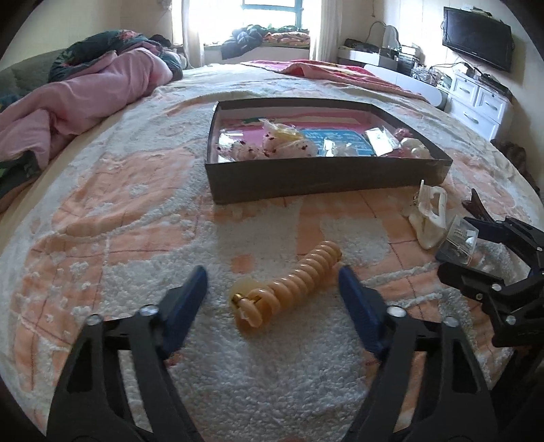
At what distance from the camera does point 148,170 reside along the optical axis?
230 mm

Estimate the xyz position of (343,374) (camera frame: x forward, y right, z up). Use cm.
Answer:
(8.1, 3.7, -8.2)

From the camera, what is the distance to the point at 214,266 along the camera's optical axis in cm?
13.2

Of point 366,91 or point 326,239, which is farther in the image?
point 366,91

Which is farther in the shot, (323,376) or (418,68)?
(418,68)

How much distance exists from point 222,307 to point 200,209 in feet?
0.304

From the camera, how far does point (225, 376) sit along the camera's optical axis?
8.1 cm

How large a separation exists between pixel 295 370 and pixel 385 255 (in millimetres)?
100

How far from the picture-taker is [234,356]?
0.292 feet

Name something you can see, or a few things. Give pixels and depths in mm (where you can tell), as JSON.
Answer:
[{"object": "dark shallow box", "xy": [326, 179], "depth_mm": 179}, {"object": "peach spiral hair tie", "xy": [289, 284]}, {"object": "wall TV", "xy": [478, 37]}, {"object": "pink quilt", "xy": [68, 102]}]

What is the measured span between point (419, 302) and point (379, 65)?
252.7 centimetres

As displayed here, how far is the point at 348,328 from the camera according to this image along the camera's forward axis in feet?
0.330

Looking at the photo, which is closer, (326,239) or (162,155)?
(326,239)

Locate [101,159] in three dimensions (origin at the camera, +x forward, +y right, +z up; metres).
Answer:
(0.260, -0.289, 0.097)

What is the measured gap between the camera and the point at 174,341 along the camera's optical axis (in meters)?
0.063

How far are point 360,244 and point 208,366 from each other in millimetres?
128

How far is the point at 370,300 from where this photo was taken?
7.9cm

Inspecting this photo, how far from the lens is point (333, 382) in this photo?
7.8 centimetres
